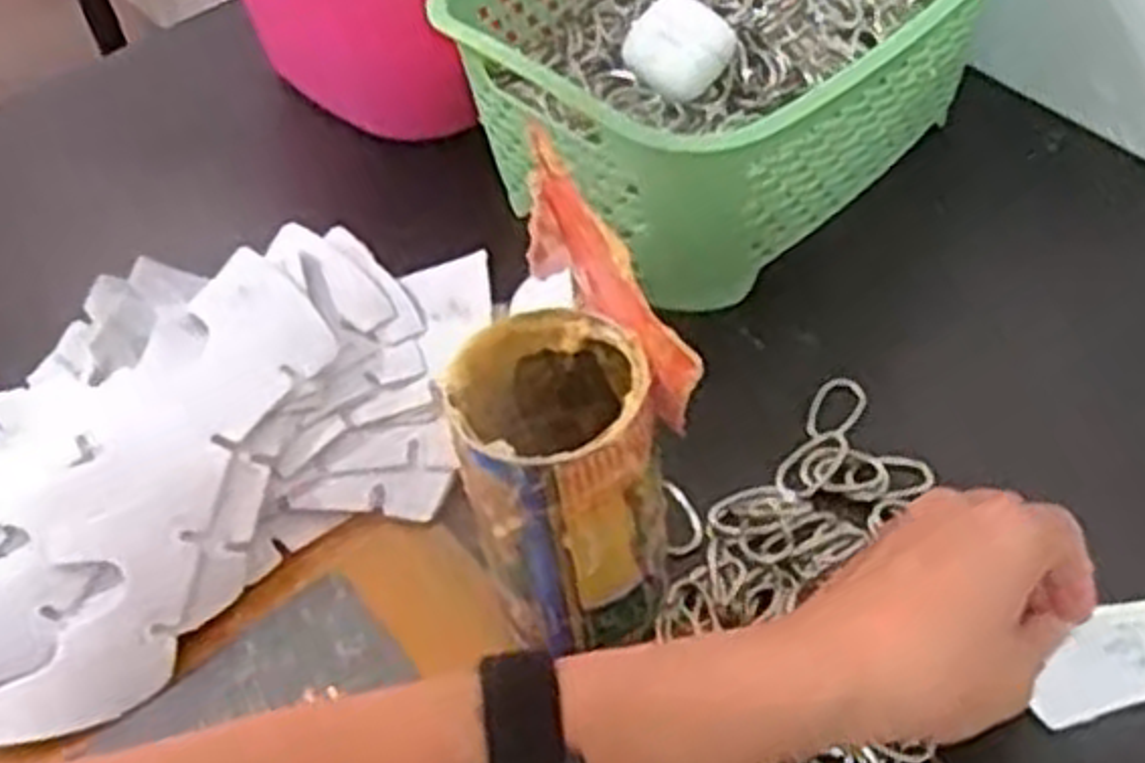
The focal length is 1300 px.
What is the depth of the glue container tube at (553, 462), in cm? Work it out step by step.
Edges: (533, 311), (588, 652)
True span ≈ 12.1 cm
Span in pixels = √((588 - 533)² + (652 - 311)²) = 345 px
Distance = focal length · true span / span in pixels = 1300 · 12.1 / 345 = 45.6 cm
